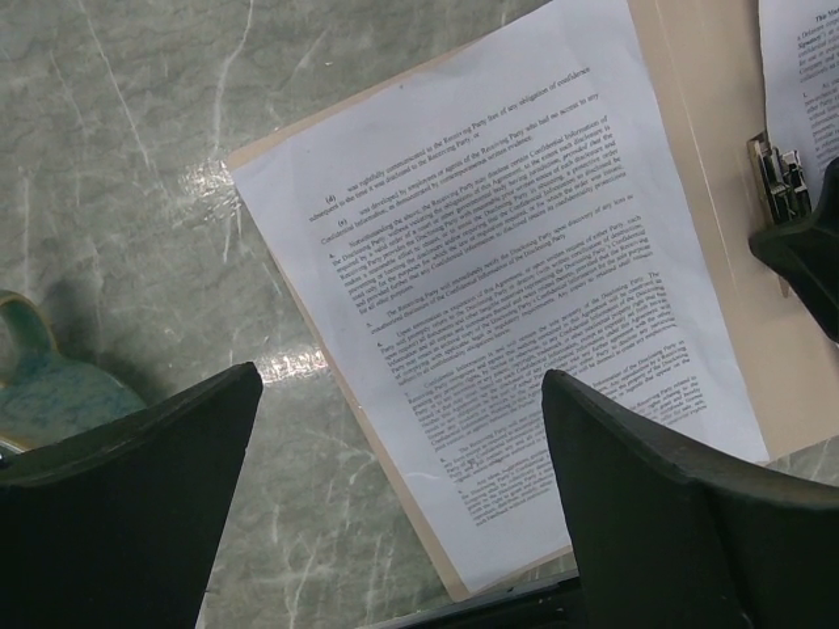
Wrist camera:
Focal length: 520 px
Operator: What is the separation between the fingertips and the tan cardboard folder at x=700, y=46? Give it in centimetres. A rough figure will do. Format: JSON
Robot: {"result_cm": 25}
